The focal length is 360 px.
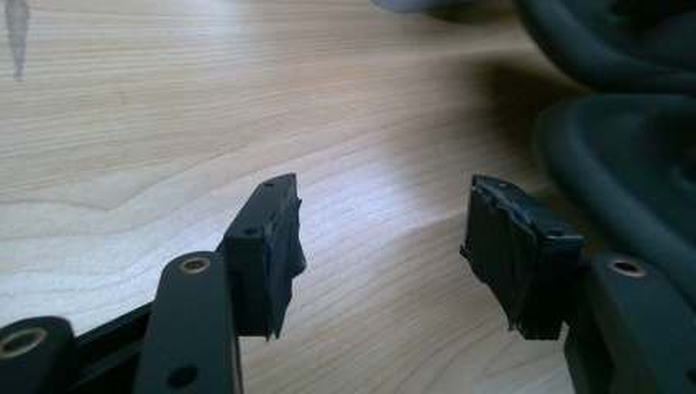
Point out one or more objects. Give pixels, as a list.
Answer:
- flip-flop [624,173]

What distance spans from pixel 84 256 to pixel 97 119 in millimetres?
59

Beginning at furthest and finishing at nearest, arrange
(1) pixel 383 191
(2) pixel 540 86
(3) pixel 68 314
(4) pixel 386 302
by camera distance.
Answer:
(2) pixel 540 86
(1) pixel 383 191
(4) pixel 386 302
(3) pixel 68 314

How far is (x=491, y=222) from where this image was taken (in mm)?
91

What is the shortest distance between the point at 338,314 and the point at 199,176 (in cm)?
8.2

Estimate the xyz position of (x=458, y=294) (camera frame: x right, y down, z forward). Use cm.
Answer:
(5.1, 4.5, 16.2)

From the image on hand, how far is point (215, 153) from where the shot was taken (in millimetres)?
156

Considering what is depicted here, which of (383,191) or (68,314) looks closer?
(68,314)

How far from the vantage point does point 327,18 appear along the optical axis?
210 mm

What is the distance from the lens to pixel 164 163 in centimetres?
14.8

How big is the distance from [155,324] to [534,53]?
28.9cm

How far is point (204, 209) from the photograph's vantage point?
0.145 meters

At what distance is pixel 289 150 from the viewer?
167mm

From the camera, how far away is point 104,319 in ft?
0.394

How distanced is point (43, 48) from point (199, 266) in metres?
0.153

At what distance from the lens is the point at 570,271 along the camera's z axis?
0.238 ft

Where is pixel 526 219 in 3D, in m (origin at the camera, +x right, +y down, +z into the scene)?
(0.039, 0.005, 0.078)
